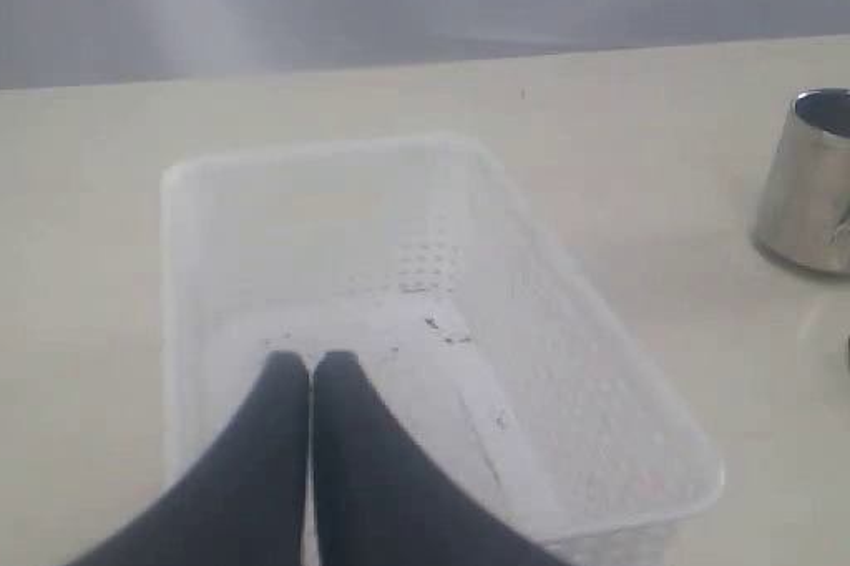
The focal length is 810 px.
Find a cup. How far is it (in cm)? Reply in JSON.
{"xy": [804, 213], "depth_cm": 42.3}
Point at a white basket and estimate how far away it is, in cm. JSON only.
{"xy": [397, 253], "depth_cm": 41.9}
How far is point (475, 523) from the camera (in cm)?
7.3
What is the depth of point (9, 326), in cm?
41.9
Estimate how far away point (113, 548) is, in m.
0.07
